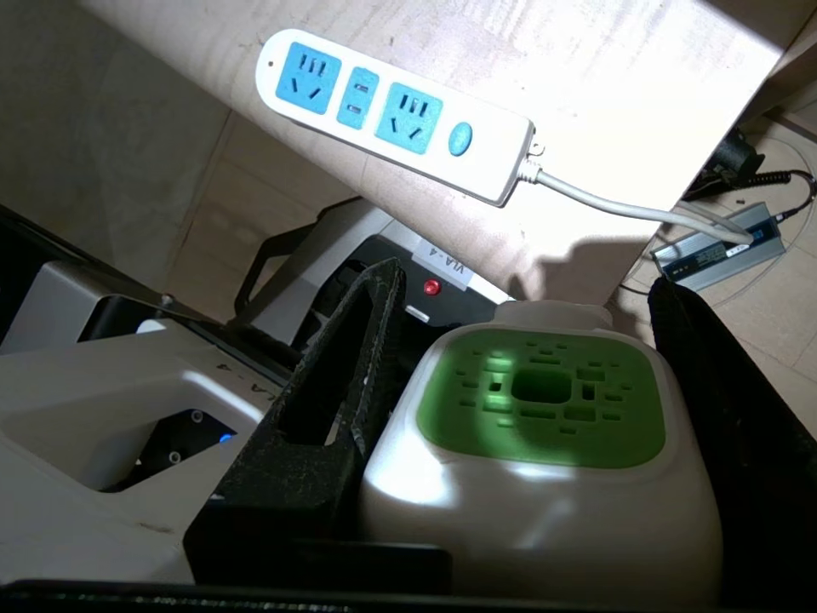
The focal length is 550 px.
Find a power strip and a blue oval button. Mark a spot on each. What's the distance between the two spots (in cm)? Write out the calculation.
Power strip: at (404, 117), depth ≈ 33.3 cm
Blue oval button: at (461, 134), depth ≈ 33.3 cm
Difference in the image plane ≈ 3.6 cm
Depth difference = 33.3 − 33.3 = 0.0 cm
Distance = √(difference in the image plane² + depth difference²) = √(3.6² + 0.0²) = 3.6 cm
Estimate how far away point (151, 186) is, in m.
1.303
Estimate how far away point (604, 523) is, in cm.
6.9
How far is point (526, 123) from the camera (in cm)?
33.1
